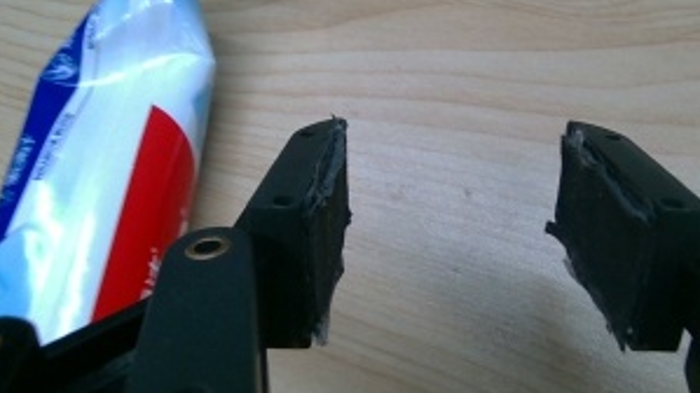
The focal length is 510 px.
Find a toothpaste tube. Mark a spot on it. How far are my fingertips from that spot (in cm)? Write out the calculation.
Where the fingertips would meet: pixel (453, 172), depth ≈ 11.2 cm
Toothpaste tube: pixel (87, 221), depth ≈ 11.9 cm
Forward = object depth - fingertip depth = 11.9 - 11.2 = 0.7 cm
Right of the fingertips ≈ -8.6 cm
Down from the fingertips ≈ 1.2 cm
Total distance = √(forward² + right² + down²) = √(0.7² + (-8.6)² + 1.2²) = 8.7 cm
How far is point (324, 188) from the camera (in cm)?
8.0
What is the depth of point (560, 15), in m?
0.174
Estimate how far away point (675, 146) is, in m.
0.142
